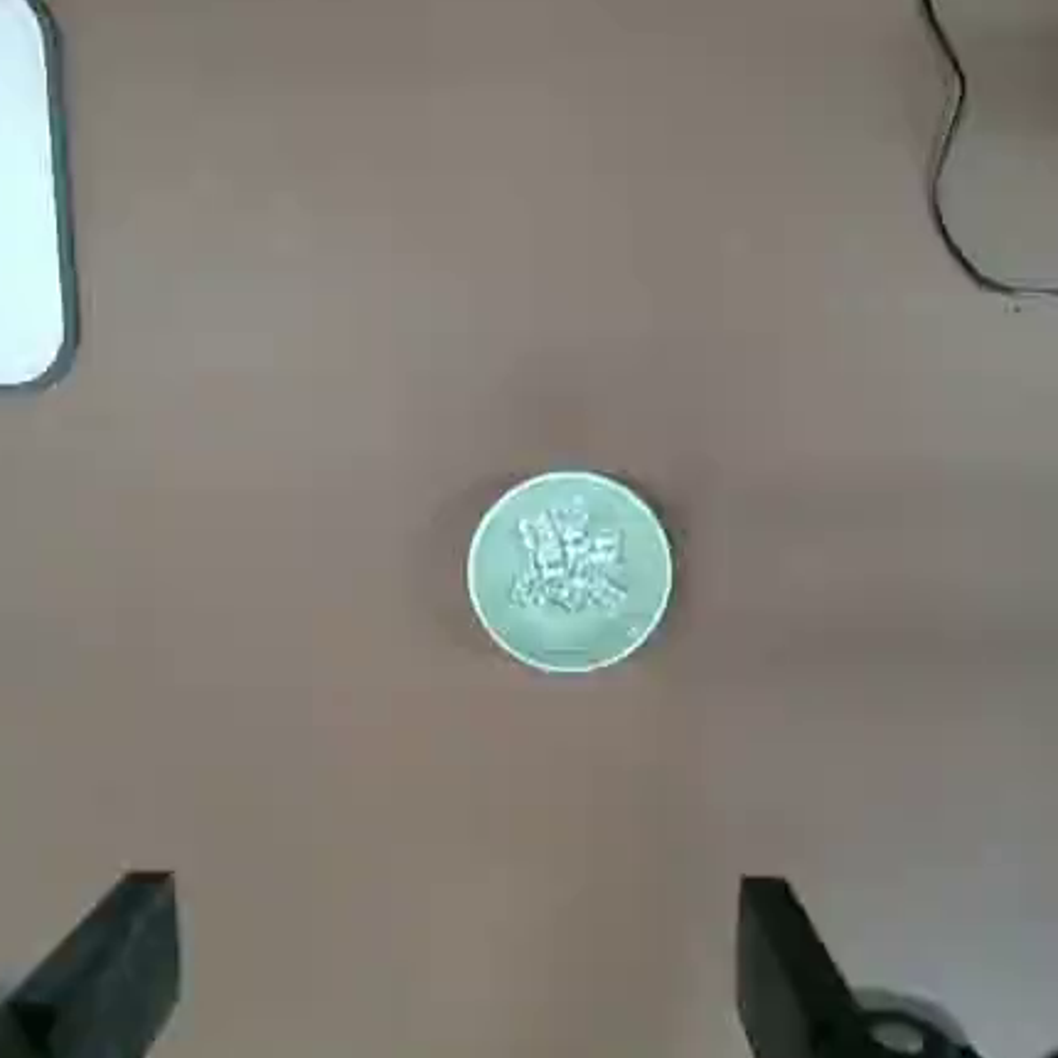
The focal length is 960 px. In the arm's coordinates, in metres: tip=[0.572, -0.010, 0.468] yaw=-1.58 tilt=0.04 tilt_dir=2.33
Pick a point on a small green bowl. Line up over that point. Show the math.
Small green bowl: at (569, 574)
Where the gripper would land: (533, 552)
Offset right in the picture: about 0.022 m
Offset up in the picture: about -0.013 m
Picture right, in the arm's axes = (cos(yaw), sin(yaw)) = (cos(-1.58), sin(-1.58)) = (-0.009, -1.000)
Picture up, in the arm's axes = (-sin(yaw), cos(yaw)) = (1.000, -0.009)
Move = offset right * picture right + offset up * picture up = 0.022 * (-0.009, -1.000) + (-0.013) * (1.000, -0.009) = (-0.013, -0.022) m
Target = tip + move = (0.572, -0.010) + (-0.013, -0.022) = (0.559, -0.032) m
Distance to move = sqrt((-0.013)^2 + (-0.022)^2) = 0.026 m
Already lined up (within 0.02 m)? 0.026 >= 0.02, so no
